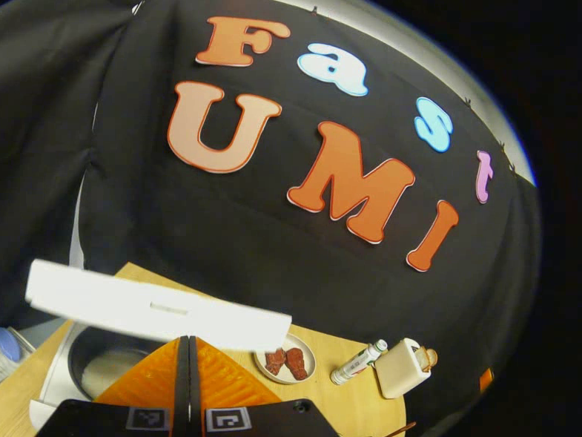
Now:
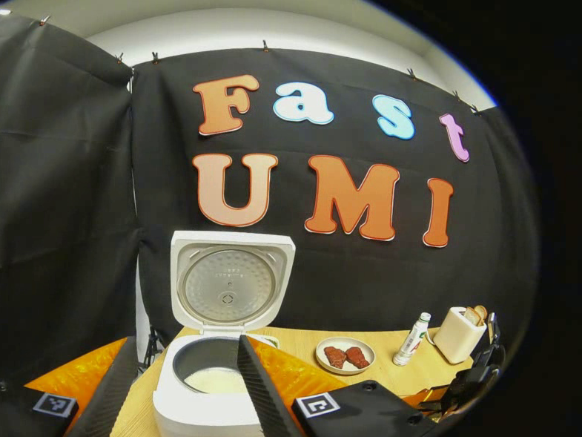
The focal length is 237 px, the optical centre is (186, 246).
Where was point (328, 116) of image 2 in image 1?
[361, 89]
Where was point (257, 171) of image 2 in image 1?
[251, 116]
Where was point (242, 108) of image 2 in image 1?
[259, 49]
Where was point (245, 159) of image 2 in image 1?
[241, 98]
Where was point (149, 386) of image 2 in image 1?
[48, 358]
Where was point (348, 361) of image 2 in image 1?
[285, 366]
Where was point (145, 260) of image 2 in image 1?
[90, 185]
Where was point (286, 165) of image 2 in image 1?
[290, 119]
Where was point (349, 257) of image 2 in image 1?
[323, 244]
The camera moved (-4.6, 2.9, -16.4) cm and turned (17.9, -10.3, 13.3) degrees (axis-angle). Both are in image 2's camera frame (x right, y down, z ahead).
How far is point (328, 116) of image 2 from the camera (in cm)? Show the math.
Match in image 1: (361, 89)
Lens distortion: too large to triangulate
Depth: about 65.5 cm
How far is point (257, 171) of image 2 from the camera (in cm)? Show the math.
Match in image 1: (251, 116)
Lens distortion: too large to triangulate
Depth: about 82.2 cm
